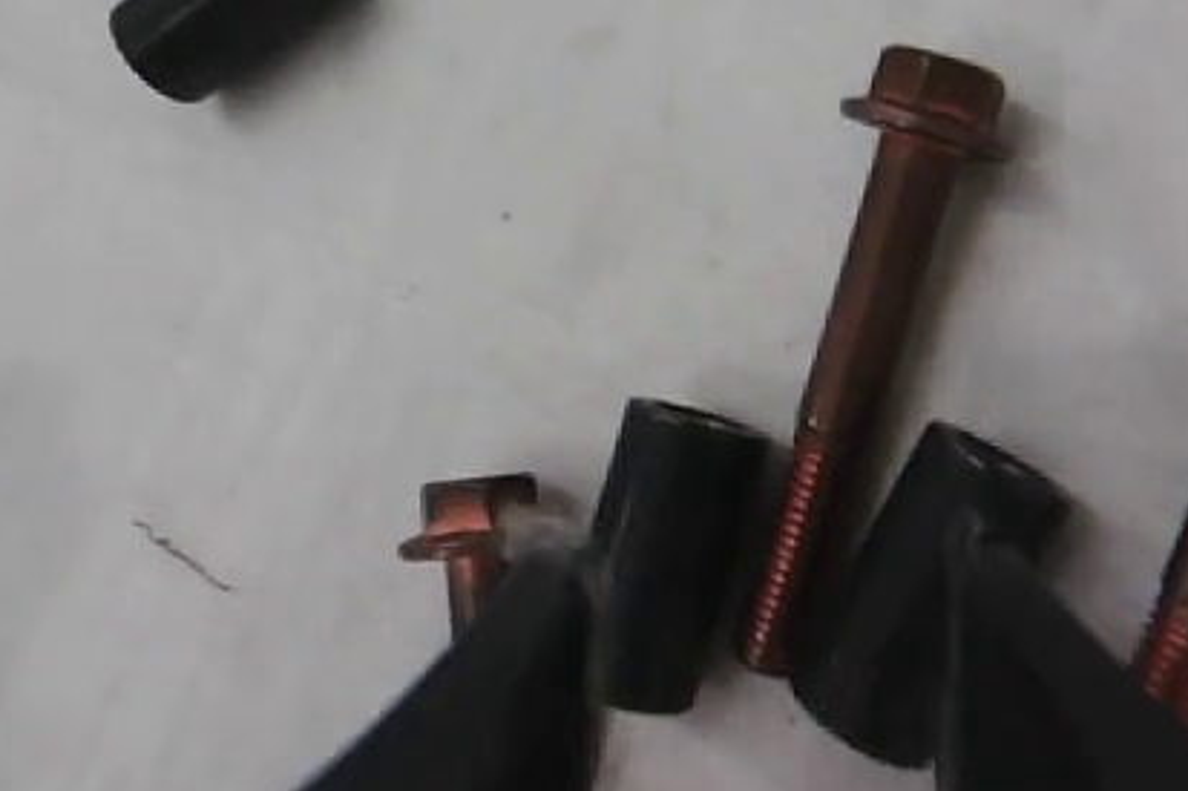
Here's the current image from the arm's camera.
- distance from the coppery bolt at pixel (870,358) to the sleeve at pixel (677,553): 0.032 metres
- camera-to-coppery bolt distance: 0.163 metres
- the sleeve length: 0.035 metres
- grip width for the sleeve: 0.018 metres
